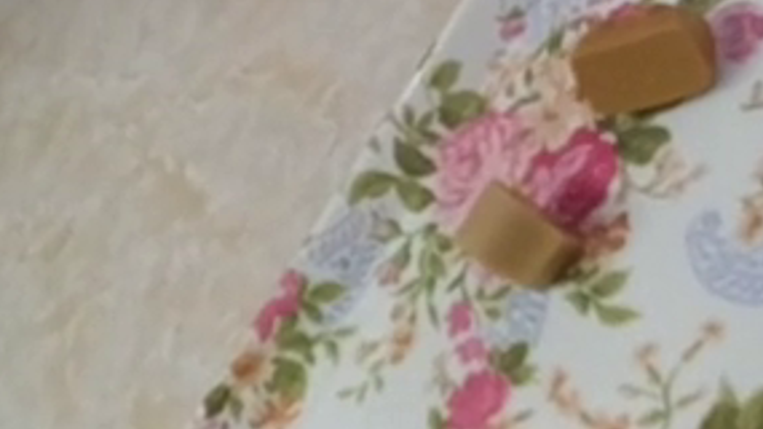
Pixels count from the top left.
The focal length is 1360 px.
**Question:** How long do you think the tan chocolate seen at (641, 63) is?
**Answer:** around 34 millimetres

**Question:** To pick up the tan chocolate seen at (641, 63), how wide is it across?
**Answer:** around 21 millimetres

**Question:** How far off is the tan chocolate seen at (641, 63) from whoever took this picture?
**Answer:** around 303 millimetres

